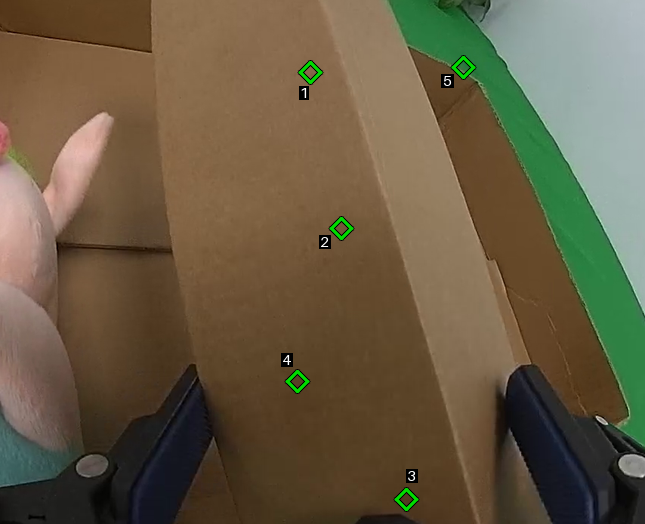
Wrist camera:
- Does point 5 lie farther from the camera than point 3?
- Yep
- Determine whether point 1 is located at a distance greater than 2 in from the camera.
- Yep
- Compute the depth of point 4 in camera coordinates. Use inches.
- 3.9 in
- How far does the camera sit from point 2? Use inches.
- 3.7 in
